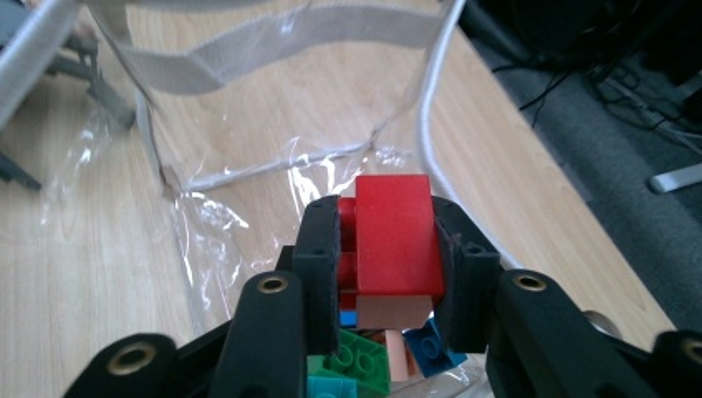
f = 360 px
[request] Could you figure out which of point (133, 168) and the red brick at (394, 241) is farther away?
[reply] point (133, 168)
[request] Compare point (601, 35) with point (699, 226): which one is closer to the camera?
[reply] point (699, 226)
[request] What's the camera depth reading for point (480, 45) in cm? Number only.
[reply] 157
